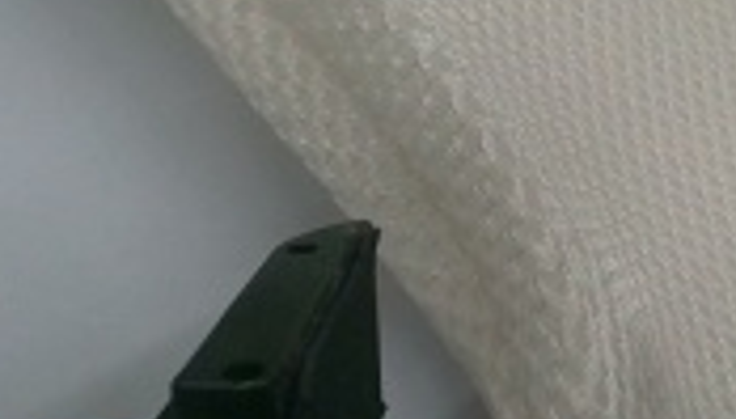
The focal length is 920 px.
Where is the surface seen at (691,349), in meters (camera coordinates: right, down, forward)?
(0.054, 0.023, 0.145)

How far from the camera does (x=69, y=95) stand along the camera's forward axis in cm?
16.0

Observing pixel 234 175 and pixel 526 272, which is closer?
pixel 526 272

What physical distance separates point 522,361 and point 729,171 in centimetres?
7.0

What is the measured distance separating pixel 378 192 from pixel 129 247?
43 mm

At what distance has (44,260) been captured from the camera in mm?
147

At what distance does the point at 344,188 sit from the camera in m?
0.135

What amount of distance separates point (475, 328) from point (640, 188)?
5.2 centimetres

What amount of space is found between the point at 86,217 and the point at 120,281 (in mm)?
12

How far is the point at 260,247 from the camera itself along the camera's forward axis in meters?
0.151

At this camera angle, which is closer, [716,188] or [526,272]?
[526,272]

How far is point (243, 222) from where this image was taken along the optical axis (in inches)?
6.07

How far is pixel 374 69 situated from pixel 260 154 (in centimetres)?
3.5

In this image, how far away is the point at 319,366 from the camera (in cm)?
7.8

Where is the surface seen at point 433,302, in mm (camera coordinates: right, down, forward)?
(10, 14, 133)

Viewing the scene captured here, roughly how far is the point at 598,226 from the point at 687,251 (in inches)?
0.68

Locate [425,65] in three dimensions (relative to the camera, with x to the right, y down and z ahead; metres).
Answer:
(0.009, -0.021, 0.133)

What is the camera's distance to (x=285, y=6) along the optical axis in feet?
0.470

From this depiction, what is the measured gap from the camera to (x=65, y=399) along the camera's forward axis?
0.138 metres

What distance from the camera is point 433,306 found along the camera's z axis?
133 millimetres
